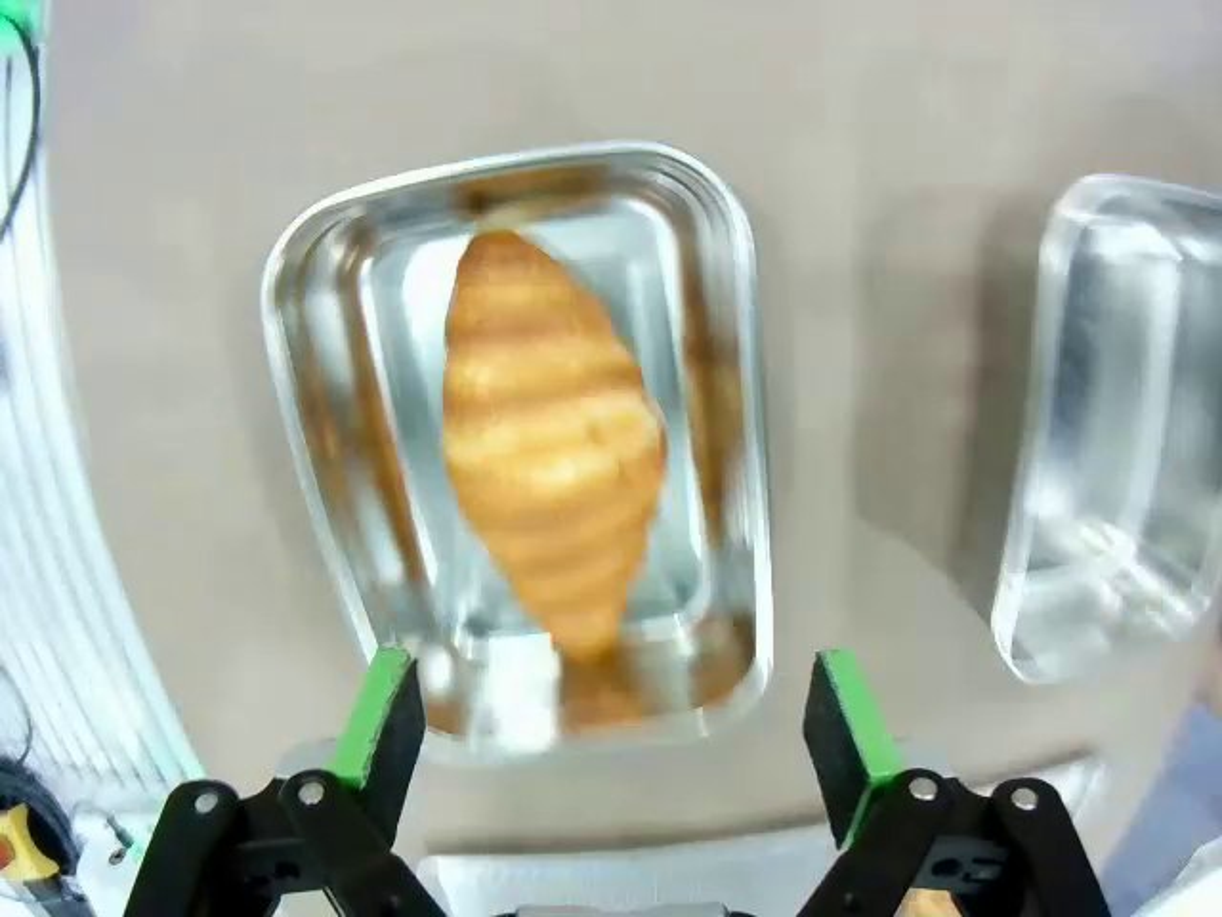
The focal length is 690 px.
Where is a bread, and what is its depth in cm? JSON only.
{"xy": [554, 434], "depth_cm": 19.5}
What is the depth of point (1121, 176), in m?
0.211
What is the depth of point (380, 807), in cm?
10.0
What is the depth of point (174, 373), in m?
0.227
